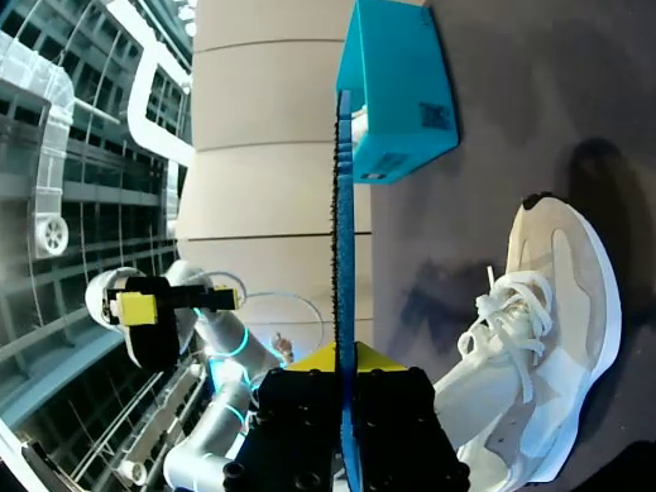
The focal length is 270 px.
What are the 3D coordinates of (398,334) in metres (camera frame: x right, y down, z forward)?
(0.187, 0.238, 0.667)

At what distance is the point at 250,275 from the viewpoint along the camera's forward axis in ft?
5.75

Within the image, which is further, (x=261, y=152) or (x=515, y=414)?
(x=261, y=152)

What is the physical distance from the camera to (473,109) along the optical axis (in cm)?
28.9

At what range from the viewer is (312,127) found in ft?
5.92

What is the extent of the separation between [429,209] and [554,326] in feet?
1.19

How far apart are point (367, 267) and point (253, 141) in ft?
4.05

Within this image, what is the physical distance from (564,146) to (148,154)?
676.1 cm

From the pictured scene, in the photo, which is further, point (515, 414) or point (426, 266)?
point (426, 266)

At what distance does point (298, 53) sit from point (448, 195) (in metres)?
1.77

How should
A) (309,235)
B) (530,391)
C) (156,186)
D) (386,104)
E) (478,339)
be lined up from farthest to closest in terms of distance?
1. (156,186)
2. (309,235)
3. (386,104)
4. (478,339)
5. (530,391)

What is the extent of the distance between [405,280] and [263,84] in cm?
172.1

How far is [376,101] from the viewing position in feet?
1.05

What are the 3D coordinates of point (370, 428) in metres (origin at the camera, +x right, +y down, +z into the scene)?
(0.011, 0.052, 0.062)

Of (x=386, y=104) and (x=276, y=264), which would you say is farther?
(x=276, y=264)

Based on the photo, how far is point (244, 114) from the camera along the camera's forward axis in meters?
1.71

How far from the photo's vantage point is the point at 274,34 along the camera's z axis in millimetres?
1435

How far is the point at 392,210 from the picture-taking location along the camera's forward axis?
683 millimetres

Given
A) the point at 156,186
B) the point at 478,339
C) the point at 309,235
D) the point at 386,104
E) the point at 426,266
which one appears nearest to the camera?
the point at 478,339

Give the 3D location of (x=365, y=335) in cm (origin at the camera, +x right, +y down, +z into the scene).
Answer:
(30.3, 73.4, 207.1)

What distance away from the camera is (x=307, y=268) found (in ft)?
5.74

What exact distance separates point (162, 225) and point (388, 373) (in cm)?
729.0

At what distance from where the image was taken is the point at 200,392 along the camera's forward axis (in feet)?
22.06
